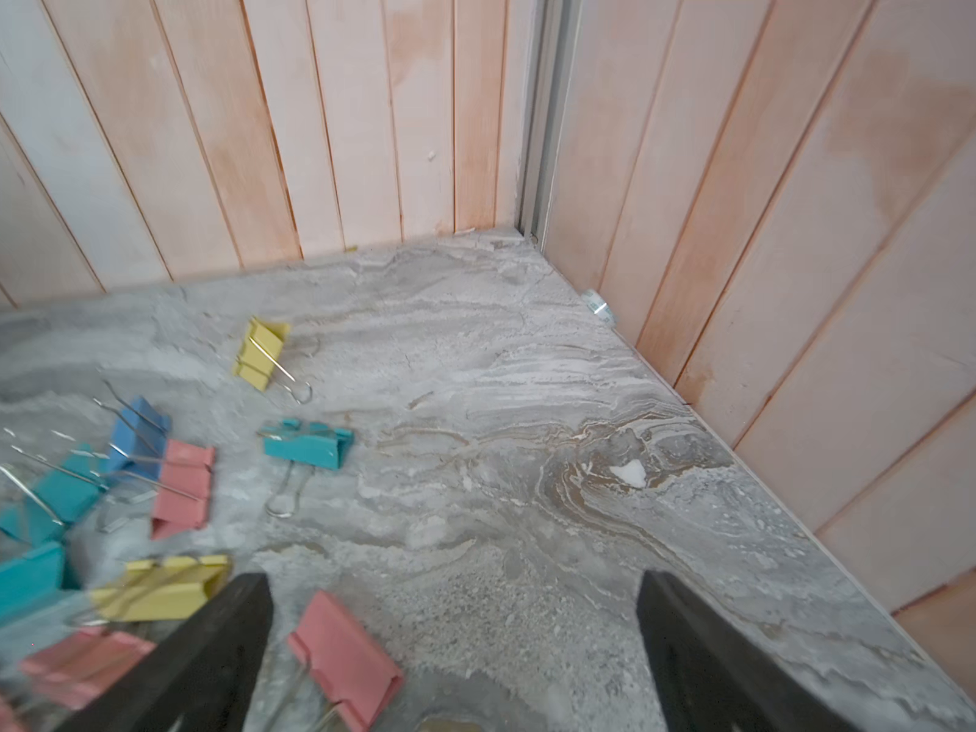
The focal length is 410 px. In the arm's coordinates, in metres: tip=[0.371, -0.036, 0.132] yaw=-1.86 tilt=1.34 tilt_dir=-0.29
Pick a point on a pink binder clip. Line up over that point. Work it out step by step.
Pink binder clip: pixel (75, 669)
Spot straight below the gripper: (464, 727)
Gap right in the image ≈ -0.166 m
Gap up in the image ≈ 0.013 m
Image right, in the arm's axes = (cos(yaw), sin(yaw)) = (cos(-1.86), sin(-1.86)) = (-0.285, -0.958)
Image up, in the arm's axes = (-sin(yaw), cos(yaw)) = (0.958, -0.285)
Move = gap right × image right + gap up × image up = -0.166 × (-0.285, -0.958) + 0.013 × (0.958, -0.285) = (0.060, 0.155) m
New position = tip + move = (0.371, -0.036) + (0.060, 0.155) = (0.431, 0.119) m
Distance to move = √(0.060² + 0.155²) = 0.166 m
Lined up to begin with (within 0.02 m)? 0.166 ≥ 0.02, so no
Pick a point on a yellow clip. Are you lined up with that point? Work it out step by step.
Yellow clip: pixel (157, 590)
Spot straight below the gripper: (464, 727)
Gap right in the image ≈ -0.141 m
Gap up in the image ≈ 0.040 m
Image right, in the arm's axes = (cos(yaw), sin(yaw)) = (cos(-1.86), sin(-1.86)) = (-0.285, -0.958)
Image up, in the arm's axes = (-sin(yaw), cos(yaw)) = (0.958, -0.285)
Move = gap right × image right + gap up × image up = -0.141 × (-0.285, -0.958) + 0.040 × (0.958, -0.285) = (0.079, 0.124) m
New position = tip + move = (0.371, -0.036) + (0.079, 0.124) = (0.450, 0.088) m
Distance to move = √(0.079² + 0.124²) = 0.147 m
Lined up (within 0.02 m)? 0.147 ≥ 0.02, so no
